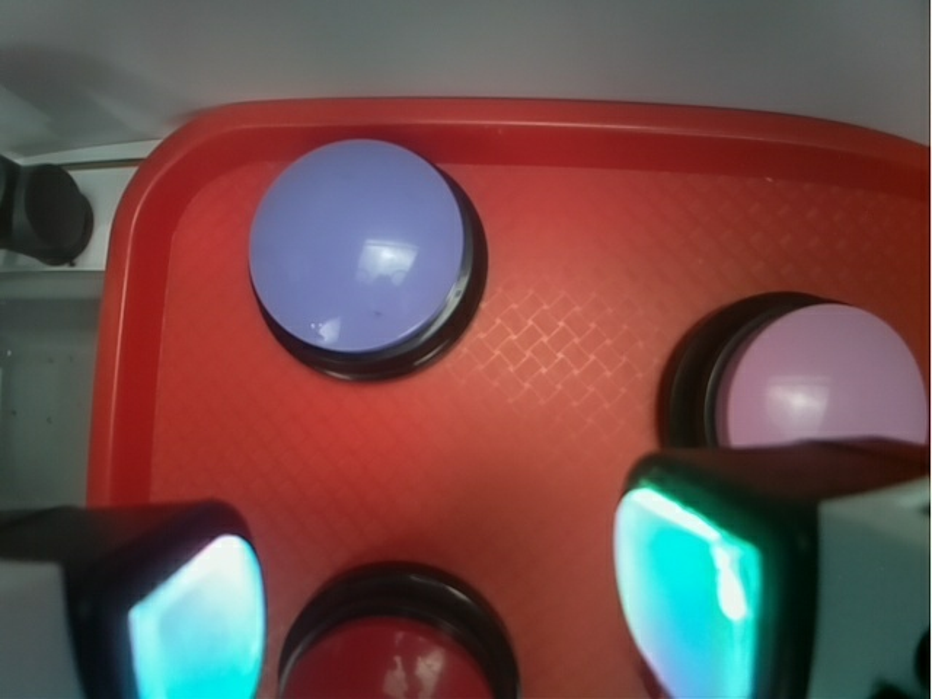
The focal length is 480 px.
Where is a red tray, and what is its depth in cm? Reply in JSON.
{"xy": [632, 219], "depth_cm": 18.4}
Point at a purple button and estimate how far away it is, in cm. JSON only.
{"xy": [357, 243], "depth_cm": 15.8}
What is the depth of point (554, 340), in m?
0.182
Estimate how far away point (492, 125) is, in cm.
18.2
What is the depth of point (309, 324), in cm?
15.8
